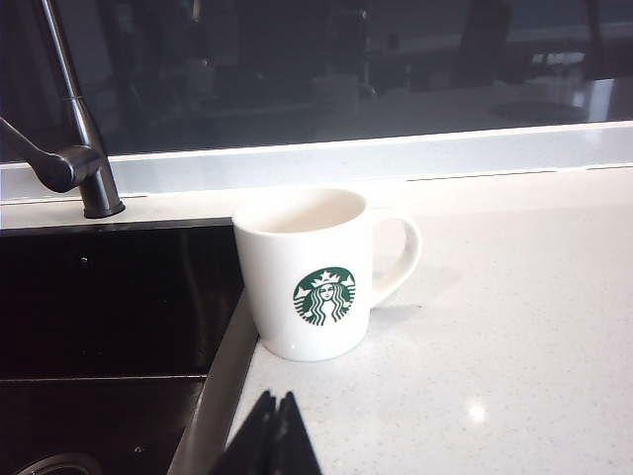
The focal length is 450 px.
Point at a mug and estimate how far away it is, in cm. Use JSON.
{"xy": [304, 239], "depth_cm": 24.1}
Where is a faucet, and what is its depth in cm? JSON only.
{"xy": [80, 165], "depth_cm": 50.2}
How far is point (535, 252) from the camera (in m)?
0.386
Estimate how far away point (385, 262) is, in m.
0.391
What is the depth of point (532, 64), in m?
0.551
